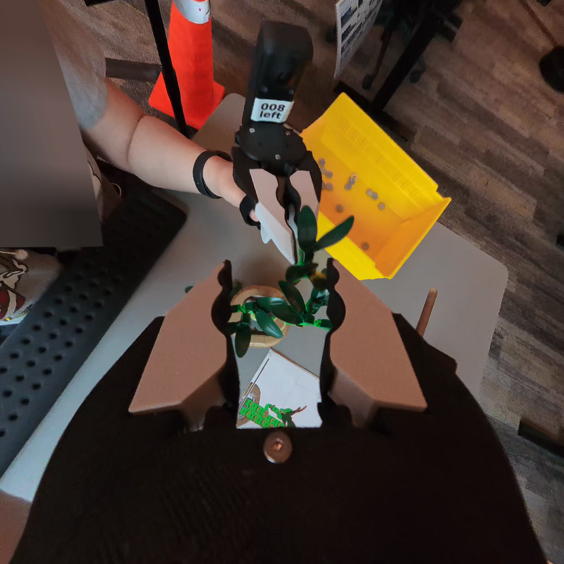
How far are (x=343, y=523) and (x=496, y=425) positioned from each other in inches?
73.13

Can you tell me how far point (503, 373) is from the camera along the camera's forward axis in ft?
4.455

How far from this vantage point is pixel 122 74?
1.184m

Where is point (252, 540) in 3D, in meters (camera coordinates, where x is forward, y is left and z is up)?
(0.039, 0.005, -0.042)

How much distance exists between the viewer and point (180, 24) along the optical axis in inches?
33.50

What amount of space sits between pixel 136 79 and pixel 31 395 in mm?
1525

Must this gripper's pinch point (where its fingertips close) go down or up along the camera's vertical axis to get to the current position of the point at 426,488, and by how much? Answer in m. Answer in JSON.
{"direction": "down", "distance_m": 0.052}

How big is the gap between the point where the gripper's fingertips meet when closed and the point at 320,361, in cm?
33.3

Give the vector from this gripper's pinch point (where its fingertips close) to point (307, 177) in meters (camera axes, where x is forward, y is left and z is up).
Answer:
(0.091, -0.027, 0.095)

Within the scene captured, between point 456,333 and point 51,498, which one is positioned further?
point 456,333

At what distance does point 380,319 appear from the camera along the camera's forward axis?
9.0 centimetres

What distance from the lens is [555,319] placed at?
1506 mm

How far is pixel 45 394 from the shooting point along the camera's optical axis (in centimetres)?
32.9

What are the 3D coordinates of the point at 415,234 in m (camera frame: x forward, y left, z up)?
(0.432, -0.244, 0.087)

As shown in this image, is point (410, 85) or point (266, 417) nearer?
point (266, 417)

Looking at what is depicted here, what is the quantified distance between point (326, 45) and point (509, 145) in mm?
1459

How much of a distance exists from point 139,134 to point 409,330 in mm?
455

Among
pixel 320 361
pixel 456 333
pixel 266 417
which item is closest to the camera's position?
pixel 266 417

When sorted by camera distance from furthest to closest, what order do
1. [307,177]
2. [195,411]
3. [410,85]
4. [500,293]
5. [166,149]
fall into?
1. [410,85]
2. [500,293]
3. [166,149]
4. [307,177]
5. [195,411]

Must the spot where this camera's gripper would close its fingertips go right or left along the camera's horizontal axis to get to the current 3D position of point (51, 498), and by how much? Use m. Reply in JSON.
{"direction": "left", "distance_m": 0.043}

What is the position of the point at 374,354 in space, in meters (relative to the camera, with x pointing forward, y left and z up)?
(0.075, -0.029, -0.023)

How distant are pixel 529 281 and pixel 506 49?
6.229 feet

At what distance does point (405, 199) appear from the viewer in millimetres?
487

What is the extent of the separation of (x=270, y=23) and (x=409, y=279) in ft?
1.553

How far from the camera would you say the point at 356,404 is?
0.066m

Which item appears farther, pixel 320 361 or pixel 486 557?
pixel 320 361

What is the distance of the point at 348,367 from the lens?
71 mm
